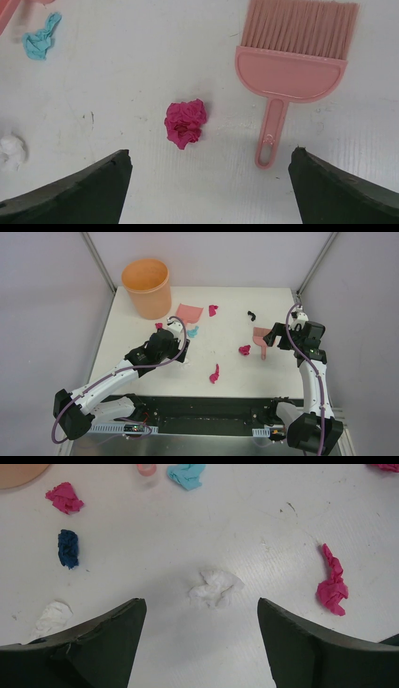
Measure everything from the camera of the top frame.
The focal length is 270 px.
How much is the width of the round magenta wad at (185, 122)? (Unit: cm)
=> approximately 4.8 cm
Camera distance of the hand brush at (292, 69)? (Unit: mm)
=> approximately 298 mm
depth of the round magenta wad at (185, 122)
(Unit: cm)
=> approximately 31.9 cm
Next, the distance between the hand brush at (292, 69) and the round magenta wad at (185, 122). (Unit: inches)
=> approximately 5.3 in
